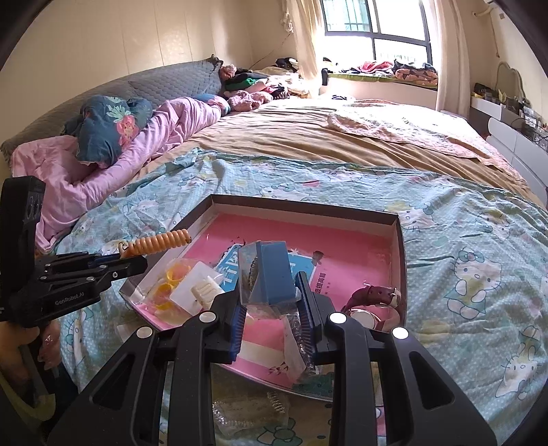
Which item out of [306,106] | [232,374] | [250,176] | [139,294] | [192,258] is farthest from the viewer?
[306,106]

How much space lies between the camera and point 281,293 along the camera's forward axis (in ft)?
0.291

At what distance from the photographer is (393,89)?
1844mm

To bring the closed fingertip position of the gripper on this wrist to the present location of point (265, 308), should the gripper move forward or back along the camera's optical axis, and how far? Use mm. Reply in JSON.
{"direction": "back", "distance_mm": 38}

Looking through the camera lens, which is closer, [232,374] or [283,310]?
[283,310]

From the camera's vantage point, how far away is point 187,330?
0.069 meters

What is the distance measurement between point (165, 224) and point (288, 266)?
1.135 ft

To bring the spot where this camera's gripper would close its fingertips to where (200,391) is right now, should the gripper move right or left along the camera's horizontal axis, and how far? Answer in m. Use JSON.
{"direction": "left", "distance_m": 0.021}

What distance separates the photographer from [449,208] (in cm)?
27.4

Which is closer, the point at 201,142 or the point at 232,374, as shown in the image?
the point at 232,374

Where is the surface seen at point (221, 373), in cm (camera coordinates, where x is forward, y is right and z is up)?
(16.1, -4.8, -14.1)

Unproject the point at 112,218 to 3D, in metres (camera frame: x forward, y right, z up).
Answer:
(0.436, -0.417, 0.020)

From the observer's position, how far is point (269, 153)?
1.919 feet

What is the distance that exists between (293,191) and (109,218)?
477mm

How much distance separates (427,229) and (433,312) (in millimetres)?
139

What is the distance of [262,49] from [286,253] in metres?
3.139

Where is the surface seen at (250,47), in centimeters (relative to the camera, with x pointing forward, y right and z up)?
(215.4, -29.5, 249.4)

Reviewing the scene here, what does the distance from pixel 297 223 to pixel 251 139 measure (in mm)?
534

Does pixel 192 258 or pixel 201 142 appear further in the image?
pixel 201 142

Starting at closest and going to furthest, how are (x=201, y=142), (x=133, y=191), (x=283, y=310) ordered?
(x=283, y=310) < (x=133, y=191) < (x=201, y=142)

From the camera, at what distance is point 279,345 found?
178 millimetres

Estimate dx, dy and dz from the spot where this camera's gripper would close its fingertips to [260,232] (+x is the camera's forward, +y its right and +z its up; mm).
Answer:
(183, -19, 26)

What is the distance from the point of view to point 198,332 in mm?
68

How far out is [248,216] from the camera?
0.347 m

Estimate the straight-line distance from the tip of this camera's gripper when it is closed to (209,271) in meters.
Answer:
0.143

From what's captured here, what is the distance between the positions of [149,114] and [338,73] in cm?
242.6

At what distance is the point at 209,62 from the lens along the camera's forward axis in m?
1.637
